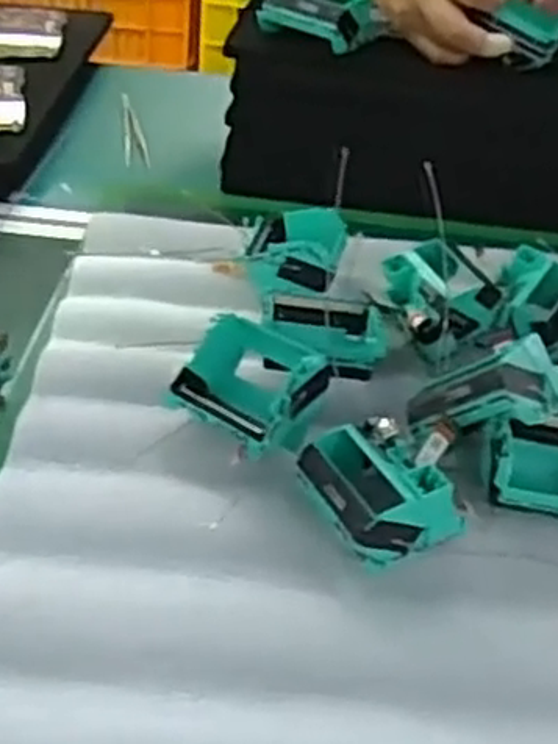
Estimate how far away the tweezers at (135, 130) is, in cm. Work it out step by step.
Opposite edges: (124, 92), (130, 167)
Physical span parallel to the image plane: about 6.4 cm
Span in the image = sqrt((130 - 124)^2 + (167 - 92)^2) = 75 px
Focal length: about 1040 px
Depth = focal length * physical span / span in the image = 1040 * 6.4 / 75 = 88.7 cm
